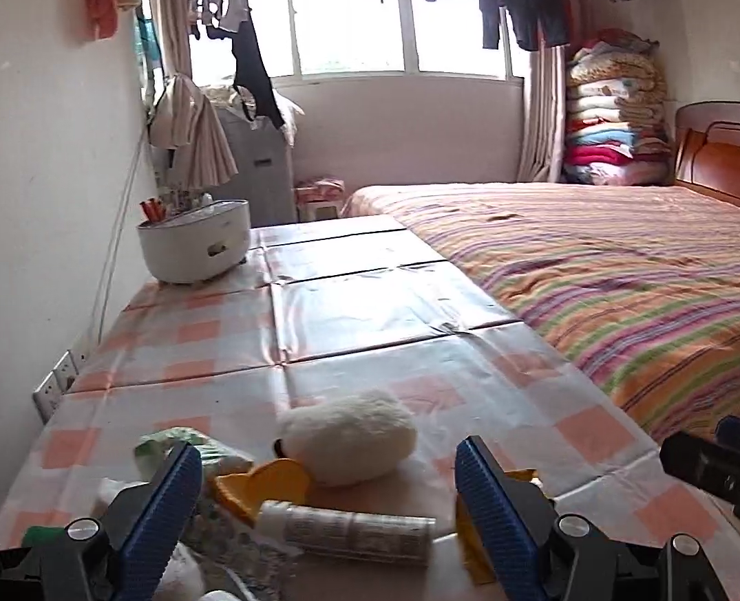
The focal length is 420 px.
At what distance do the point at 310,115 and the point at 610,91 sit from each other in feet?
6.475

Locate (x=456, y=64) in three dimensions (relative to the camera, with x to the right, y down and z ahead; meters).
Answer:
(0.653, -1.698, 2.654)

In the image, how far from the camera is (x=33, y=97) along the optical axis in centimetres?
60.3

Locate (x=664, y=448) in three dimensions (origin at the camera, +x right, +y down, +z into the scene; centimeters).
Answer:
(12.5, 5.8, 13.6)

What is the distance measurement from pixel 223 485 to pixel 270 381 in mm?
181

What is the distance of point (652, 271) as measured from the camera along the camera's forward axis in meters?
0.630

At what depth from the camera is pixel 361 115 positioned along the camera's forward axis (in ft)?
8.548

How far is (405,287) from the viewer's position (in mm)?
631

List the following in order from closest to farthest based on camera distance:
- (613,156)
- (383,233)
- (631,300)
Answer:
(631,300) → (383,233) → (613,156)

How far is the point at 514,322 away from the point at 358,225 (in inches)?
23.46

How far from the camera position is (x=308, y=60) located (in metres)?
2.421

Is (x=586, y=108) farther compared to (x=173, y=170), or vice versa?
(x=586, y=108)

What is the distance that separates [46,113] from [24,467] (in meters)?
0.810

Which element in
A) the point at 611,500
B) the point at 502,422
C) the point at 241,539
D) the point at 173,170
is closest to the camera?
the point at 241,539

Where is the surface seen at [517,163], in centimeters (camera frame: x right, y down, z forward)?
(111.7, -103.6, 293.0)

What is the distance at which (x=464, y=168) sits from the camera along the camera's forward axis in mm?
2874

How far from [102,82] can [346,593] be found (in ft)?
4.581

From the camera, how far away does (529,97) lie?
2.651 metres

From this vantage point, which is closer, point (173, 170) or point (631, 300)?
point (631, 300)

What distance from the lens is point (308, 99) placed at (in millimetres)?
2491

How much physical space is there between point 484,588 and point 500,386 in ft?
0.708

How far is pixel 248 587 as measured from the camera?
18.7 centimetres

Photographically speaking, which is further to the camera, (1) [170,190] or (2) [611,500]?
(1) [170,190]
